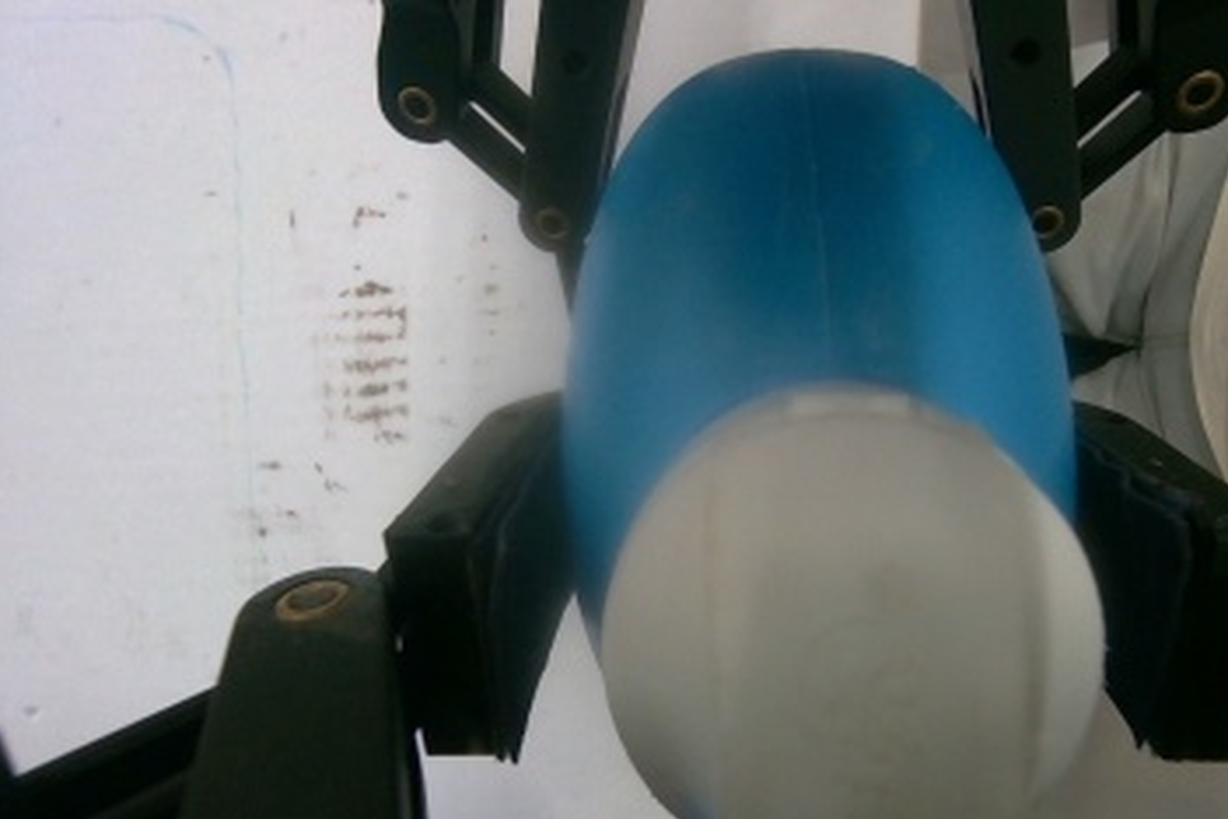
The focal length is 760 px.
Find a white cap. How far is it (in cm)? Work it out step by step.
Location: (855, 624)
Edges: (607, 612), (1096, 612)
Span in the image = 1096 − 607 = 489 px
True span ≈ 3.7 cm
Distance = focal length × true span ÷ span in the image = 760 × 3.7 ÷ 489 = 5.8 cm
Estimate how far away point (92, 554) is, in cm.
35.8
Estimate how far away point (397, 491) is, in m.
0.350
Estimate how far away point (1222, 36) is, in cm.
8.8
